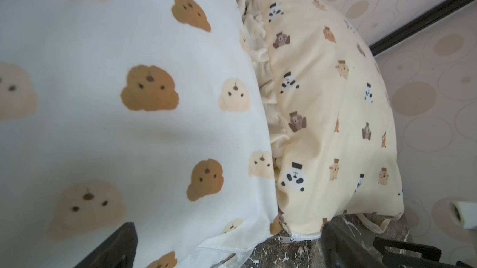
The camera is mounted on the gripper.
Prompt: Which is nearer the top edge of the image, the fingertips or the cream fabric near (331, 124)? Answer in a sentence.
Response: The cream fabric near (331, 124) is nearer the top of the image than the fingertips.

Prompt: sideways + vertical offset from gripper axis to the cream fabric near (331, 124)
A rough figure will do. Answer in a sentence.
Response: It's 142 mm right and 23 mm down.

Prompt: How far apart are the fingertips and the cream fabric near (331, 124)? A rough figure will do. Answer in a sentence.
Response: It measures 220 mm.

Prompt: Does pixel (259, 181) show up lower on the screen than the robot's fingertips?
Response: No.

